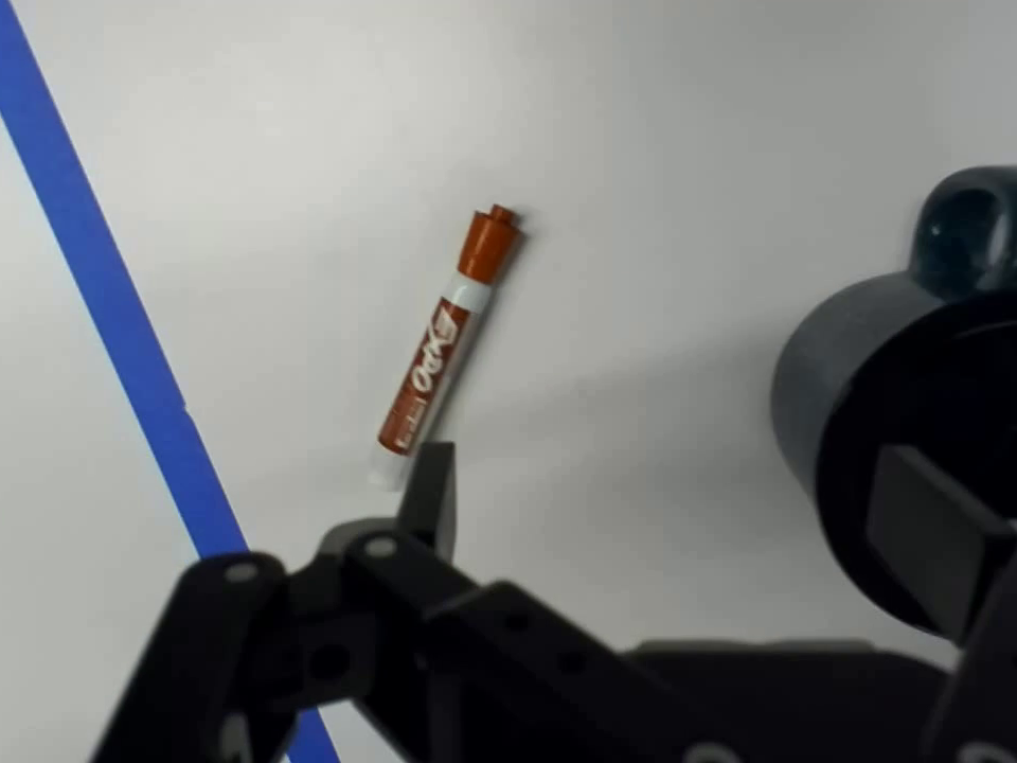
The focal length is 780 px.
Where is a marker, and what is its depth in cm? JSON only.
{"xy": [494, 231], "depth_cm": 28.0}
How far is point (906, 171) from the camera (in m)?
0.277
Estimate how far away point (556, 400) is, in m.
0.312
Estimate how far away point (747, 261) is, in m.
0.290
